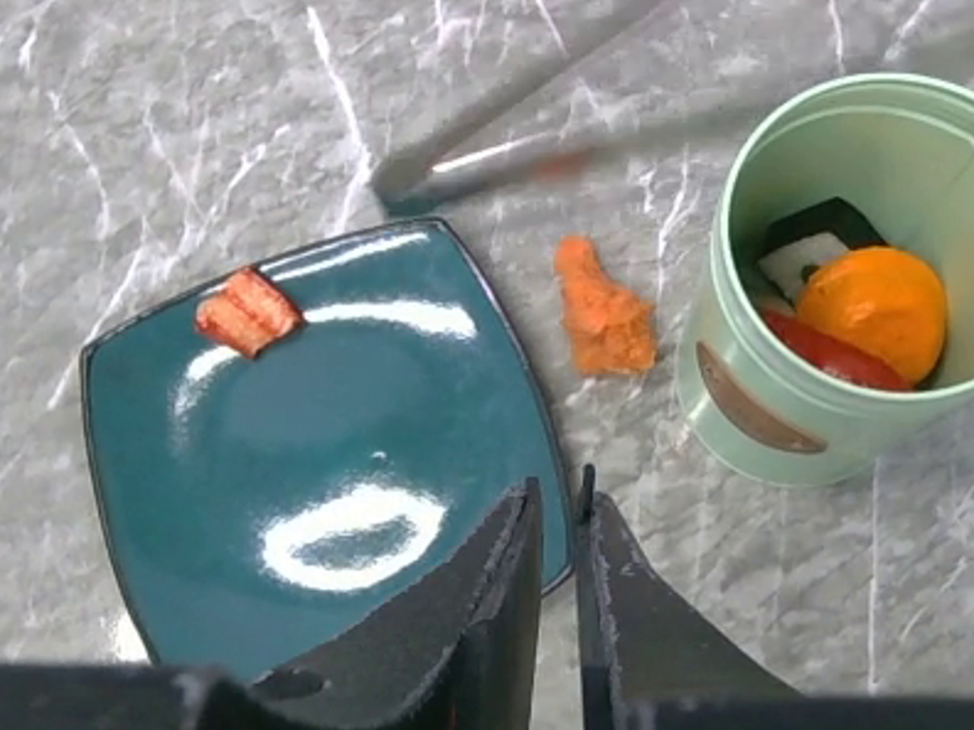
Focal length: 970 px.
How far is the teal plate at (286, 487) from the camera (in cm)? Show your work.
Real span: about 18.7 cm
Opposite edges: (102, 517), (535, 384)
Span in pixels = sqrt((535 - 102)^2 + (517 - 384)^2) = 453 px
Depth = focal length * real span / span in pixels = 970 * 18.7 / 453 = 40.0 cm
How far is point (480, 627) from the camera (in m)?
0.102
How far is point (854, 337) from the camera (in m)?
0.359
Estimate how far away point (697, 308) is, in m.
0.341
